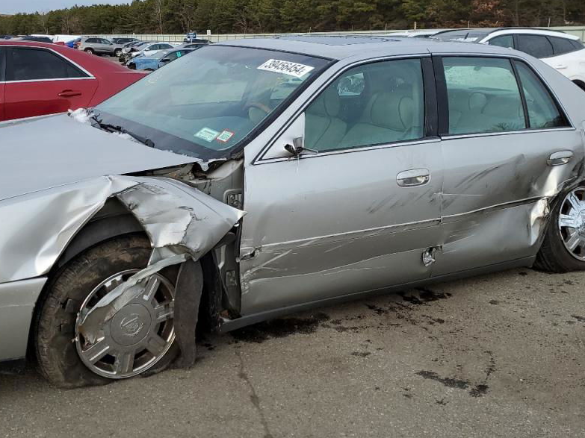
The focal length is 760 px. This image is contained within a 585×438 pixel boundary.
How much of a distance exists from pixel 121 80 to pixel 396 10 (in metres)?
62.7

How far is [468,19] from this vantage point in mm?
58662

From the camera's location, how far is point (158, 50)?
121 ft

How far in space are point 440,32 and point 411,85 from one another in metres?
11.9

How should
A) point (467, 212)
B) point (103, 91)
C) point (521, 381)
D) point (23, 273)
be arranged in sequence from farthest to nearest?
point (103, 91) → point (467, 212) → point (521, 381) → point (23, 273)

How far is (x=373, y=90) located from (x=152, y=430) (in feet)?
6.81

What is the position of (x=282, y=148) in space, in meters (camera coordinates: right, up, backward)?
(-0.05, 0.33, -3.54)

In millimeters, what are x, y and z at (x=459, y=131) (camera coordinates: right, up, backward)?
(913, 480, -4210)

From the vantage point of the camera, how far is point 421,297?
4588mm

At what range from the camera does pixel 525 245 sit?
462 cm

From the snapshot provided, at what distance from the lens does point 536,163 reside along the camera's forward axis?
4.52 meters

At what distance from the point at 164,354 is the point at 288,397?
23.0 inches

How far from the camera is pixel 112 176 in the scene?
3.15m

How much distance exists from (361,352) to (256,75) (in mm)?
1543

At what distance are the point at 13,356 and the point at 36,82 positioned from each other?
540 cm

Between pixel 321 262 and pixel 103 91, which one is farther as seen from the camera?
pixel 103 91

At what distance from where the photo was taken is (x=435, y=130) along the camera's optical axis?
161 inches

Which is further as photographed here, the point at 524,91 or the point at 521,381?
the point at 524,91

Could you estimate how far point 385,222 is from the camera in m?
3.85

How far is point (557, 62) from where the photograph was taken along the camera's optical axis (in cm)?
1403

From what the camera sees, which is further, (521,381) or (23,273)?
(521,381)

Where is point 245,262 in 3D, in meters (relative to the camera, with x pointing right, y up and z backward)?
(-0.22, -0.20, -3.46)

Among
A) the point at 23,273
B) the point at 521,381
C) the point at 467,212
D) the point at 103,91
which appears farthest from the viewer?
the point at 103,91
